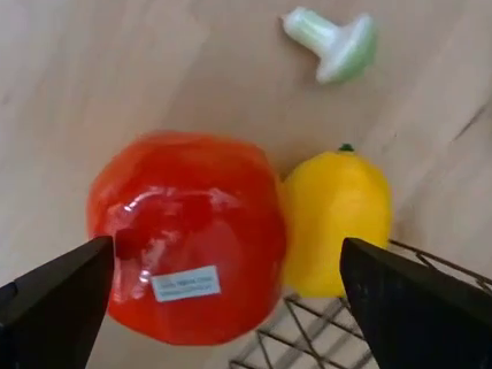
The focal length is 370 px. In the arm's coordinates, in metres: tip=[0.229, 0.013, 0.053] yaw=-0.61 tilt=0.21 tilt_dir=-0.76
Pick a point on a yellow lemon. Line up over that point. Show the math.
Yellow lemon: at (336, 186)
Where the gripper would land: (218, 227)
Error right in the picture ≈ 0.057 m
Error up in the picture ≈ 0.001 m
Picture right, in the arm's axes = (cos(yaw), sin(yaw)) = (cos(-0.61), sin(-0.61)) = (0.820, -0.573)
Picture up, in the arm's axes = (-sin(yaw), cos(yaw)) = (0.573, 0.820)
Move = error right × picture right + error up × picture up = 0.057 × (0.820, -0.573) + 0.001 × (0.573, 0.820) = (0.047, -0.032) m
Target = tip + move = (0.229, 0.013) + (0.047, -0.032) = (0.276, -0.019) m
Distance to move = √(0.047² + (-0.032)²) = 0.057 m
Lined up to begin with (within 0.02 m)? 0.057 ≥ 0.02, so no
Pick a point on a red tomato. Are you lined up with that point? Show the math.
Red tomato: at (183, 200)
Where the gripper would land: (218, 227)
Error right in the picture ≈ -0.010 m
Error up in the picture ≈ 0.010 m
Picture right, in the arm's axes = (cos(yaw), sin(yaw)) = (cos(-0.61), sin(-0.61)) = (0.820, -0.573)
Picture up, in the arm's axes = (-sin(yaw), cos(yaw)) = (0.573, 0.820)
Move = error right × picture right + error up × picture up = -0.010 × (0.820, -0.573) + 0.010 × (0.573, 0.820) = (-0.002, 0.014) m
Target = tip + move = (0.229, 0.013) + (-0.002, 0.014) = (0.227, 0.027) m
Distance to move = √((-0.002)² + 0.014²) = 0.014 m
Lined up (within 0.02 m)? 0.014 < 0.02, so yes
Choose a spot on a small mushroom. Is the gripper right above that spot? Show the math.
Small mushroom: at (344, 44)
Where the gripper would land: (218, 227)
Error right in the picture ≈ 0.060 m
Error up in the picture ≈ 0.056 m
Picture right, in the arm's axes = (cos(yaw), sin(yaw)) = (cos(-0.61), sin(-0.61)) = (0.820, -0.573)
Picture up, in the arm's axes = (-sin(yaw), cos(yaw)) = (0.573, 0.820)
Move = error right × picture right + error up × picture up = 0.060 × (0.820, -0.573) + 0.056 × (0.573, 0.820) = (0.081, 0.012) m
Target = tip + move = (0.229, 0.013) + (0.081, 0.012) = (0.310, 0.025) m
Distance to move = √(0.081² + 0.012²) = 0.082 m
Lined up (within 0.02 m)? 0.082 ≥ 0.02, so no
